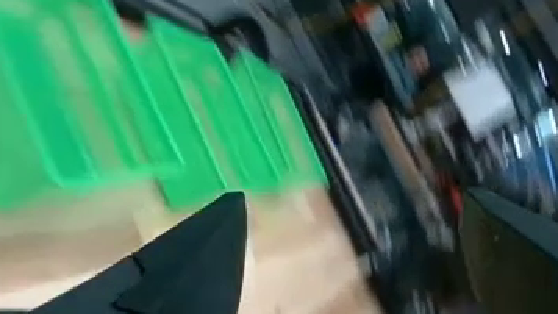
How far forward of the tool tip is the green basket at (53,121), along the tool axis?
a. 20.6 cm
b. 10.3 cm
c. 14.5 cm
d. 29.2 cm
a. 20.6 cm
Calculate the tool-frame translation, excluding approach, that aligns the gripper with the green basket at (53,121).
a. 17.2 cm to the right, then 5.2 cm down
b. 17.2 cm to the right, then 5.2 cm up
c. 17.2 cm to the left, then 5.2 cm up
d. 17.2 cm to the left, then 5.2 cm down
d. 17.2 cm to the left, then 5.2 cm down
